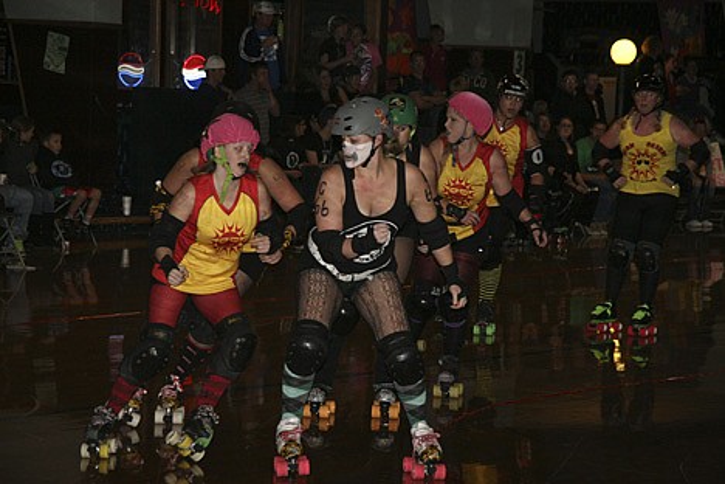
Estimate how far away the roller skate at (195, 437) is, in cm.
633.6
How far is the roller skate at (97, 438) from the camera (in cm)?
630.9
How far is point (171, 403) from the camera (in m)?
7.051
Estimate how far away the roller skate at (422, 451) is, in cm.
623.0
